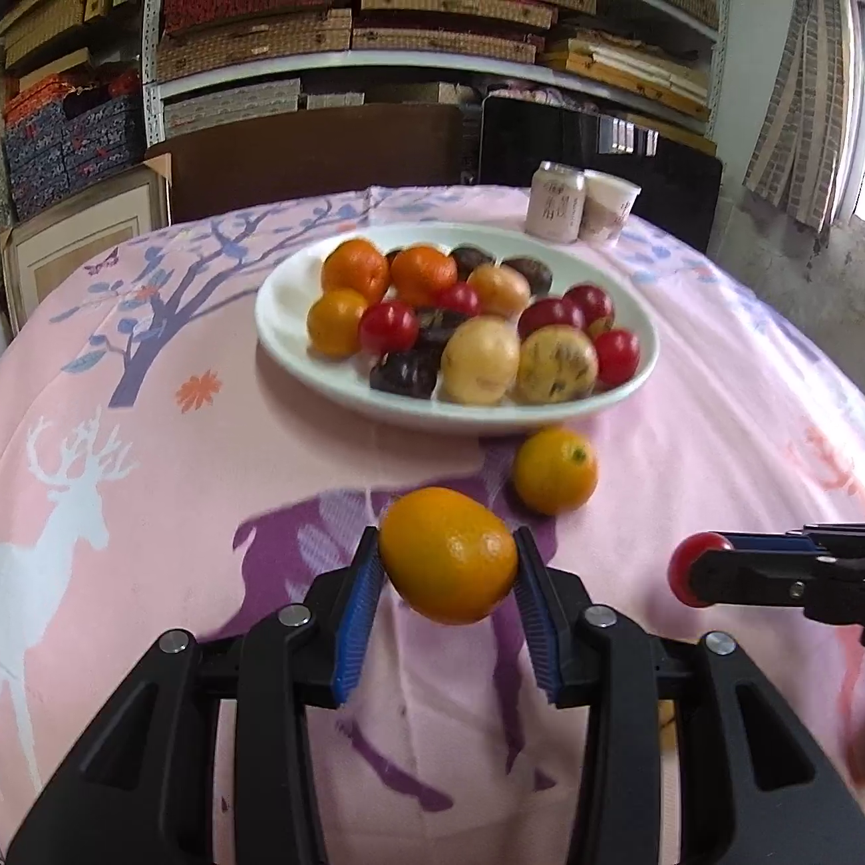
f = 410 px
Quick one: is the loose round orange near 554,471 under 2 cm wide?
nope
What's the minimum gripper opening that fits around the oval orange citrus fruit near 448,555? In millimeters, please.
39 mm
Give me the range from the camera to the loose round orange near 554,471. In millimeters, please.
153 mm
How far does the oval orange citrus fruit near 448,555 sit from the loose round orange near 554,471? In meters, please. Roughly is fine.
0.07 m
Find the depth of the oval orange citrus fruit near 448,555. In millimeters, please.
96 mm
